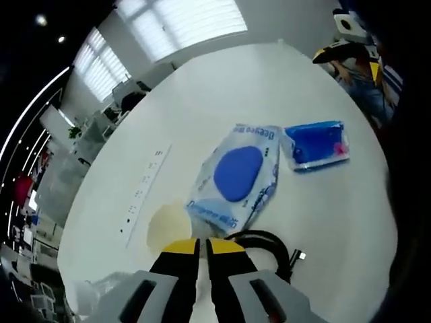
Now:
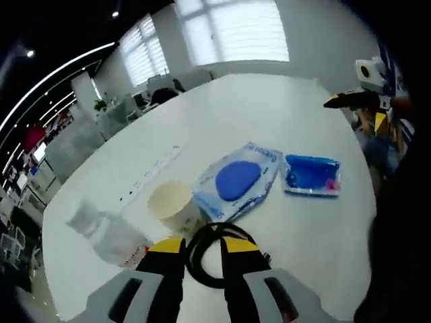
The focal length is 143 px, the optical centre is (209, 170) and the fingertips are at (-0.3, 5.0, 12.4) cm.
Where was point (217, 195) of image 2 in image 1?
[222, 199]
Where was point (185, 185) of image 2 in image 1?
[180, 203]
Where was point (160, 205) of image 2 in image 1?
[161, 234]
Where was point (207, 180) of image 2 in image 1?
[204, 183]
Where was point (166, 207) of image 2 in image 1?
[167, 235]
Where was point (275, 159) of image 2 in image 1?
[272, 137]
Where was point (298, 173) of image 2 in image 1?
[303, 145]
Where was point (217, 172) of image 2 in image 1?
[214, 170]
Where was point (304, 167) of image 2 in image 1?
[308, 138]
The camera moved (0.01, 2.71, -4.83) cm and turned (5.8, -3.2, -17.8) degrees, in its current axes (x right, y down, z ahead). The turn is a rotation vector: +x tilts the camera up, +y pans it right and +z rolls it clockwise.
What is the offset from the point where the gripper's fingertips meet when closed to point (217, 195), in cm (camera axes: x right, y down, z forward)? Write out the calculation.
Match in image 1: (222, 199)
Lens distortion: small
Corrected for the turn = (222, 199) rotated by (-5.8, 3.2, 17.8) degrees = (218, 218)
Parallax in y = 218 − 195 = 23 px
Pixels from centre = 218 − 170 = 48 px
Depth = (focal length × move down − pixels from centre × move ahead) ÷ parallax = (143 × 2.71 − 48 × (-4.83)) ÷ 23 = (387.53 − (-231.84)) ÷ 23 = 619.37 ÷ 23 = 26.9 cm
Right of the camera = (x − centre x) × depth ÷ focal length = (217 − 209) × 26.9 ÷ 143 = 1.5 cm
Down from the camera = (y − centre y) × depth ÷ focal length = (195 − 170) × 26.9 ÷ 143 = 4.7 cm
Offset = (right, down, depth) − fingertips = (1.5, 4.7, 26.9) − (-0.3, 5.0, 12.4) = (1.8, -0.3, 14.5) cm
Is that point where the fingertips would close? no
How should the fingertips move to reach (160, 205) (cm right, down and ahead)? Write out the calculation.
Match in image 1: (161, 234)
Lens distortion: too large to triangulate
Depth by eye ≈ 19.6 cm
Right of the camera ≈ -7.2 cm
Down from the camera ≈ 5.1 cm
Offset = (right, down, depth) − fingertips = (-7.2, 5.1, 19.6) − (-0.3, 5.0, 12.4) = (-6.9, 0.1, 7.2) cm
Is that point where the fingertips would close? no
